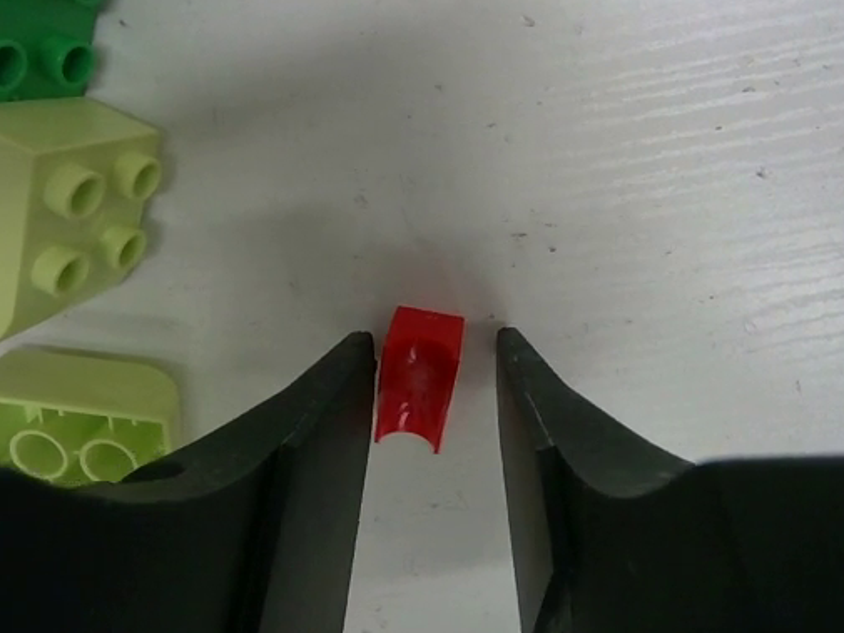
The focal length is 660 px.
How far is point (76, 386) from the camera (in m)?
0.145
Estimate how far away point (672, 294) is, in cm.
14.5
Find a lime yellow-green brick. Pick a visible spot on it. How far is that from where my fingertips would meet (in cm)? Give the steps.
Where the fingertips would meet: pixel (434, 344), depth ≈ 14.9 cm
Lime yellow-green brick: pixel (44, 182), depth ≈ 10.9 cm
Forward = object depth - fingertip depth = 10.9 - 14.9 = -4.0 cm
Right of the fingertips ≈ -6.4 cm
Down from the fingertips ≈ -3.2 cm
Distance = sqrt(forward^2 + right^2 + down^2) = sqrt((-4.0)^2 + (-6.4)^2 + (-3.2)^2) = 8.2 cm
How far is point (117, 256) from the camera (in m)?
0.129
